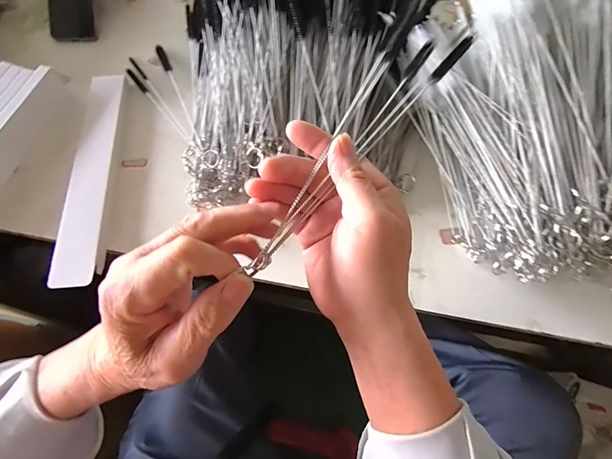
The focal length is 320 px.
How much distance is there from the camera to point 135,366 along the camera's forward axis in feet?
0.58

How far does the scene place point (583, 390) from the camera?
0.74m

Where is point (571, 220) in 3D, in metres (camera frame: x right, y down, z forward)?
(0.271, -0.009, 0.338)

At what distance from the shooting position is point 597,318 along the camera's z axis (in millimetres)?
403

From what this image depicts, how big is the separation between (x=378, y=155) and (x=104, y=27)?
20.65 inches

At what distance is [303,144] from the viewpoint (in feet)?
0.76

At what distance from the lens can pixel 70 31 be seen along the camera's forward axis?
0.57 metres

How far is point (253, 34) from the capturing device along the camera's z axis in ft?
1.36

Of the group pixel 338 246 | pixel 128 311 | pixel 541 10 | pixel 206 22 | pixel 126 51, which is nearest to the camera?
pixel 128 311

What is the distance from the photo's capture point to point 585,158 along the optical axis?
337 millimetres

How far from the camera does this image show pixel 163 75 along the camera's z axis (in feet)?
1.61

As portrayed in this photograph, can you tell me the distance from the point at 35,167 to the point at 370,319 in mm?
498

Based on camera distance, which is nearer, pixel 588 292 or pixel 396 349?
pixel 396 349

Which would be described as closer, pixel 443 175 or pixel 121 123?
pixel 443 175

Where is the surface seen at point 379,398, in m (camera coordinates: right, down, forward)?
(0.051, 0.117, 0.227)

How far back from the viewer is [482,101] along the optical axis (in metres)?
0.39

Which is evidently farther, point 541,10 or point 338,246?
point 541,10

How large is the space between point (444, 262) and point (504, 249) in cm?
6.9

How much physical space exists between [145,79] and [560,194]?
1.877 ft

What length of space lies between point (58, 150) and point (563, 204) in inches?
24.81

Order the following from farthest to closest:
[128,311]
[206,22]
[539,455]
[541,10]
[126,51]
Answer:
[126,51] > [206,22] > [539,455] > [541,10] > [128,311]

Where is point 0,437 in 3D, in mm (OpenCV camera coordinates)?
(-202, 137, 206)

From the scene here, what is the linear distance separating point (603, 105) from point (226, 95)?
1.376 feet
